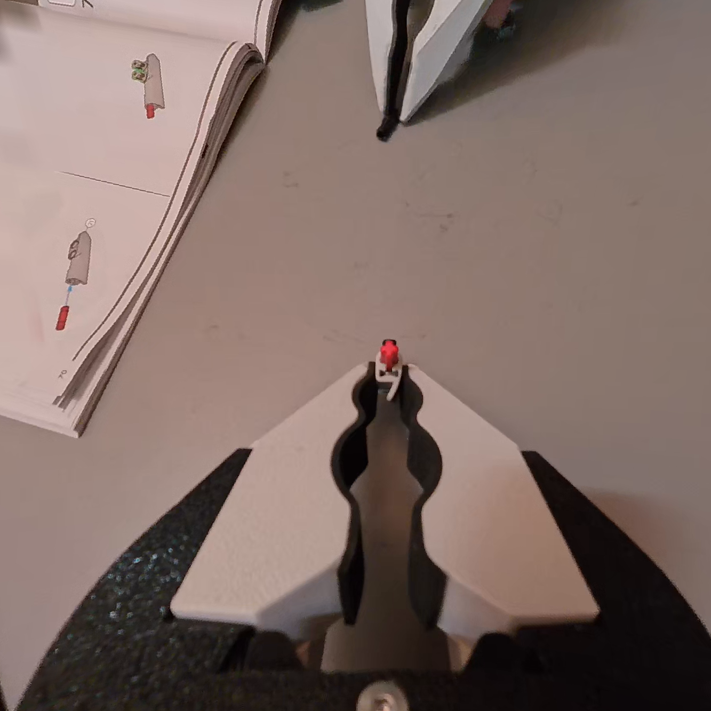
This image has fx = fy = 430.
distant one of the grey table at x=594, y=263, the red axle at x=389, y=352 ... The grey table
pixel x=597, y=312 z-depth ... 16.2 cm
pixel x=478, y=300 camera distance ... 17.0 cm
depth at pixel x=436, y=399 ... 11.2 cm
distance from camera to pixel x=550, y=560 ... 6.6 cm
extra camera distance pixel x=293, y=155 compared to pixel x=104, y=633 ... 15.4 cm
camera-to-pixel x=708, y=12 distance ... 22.1 cm
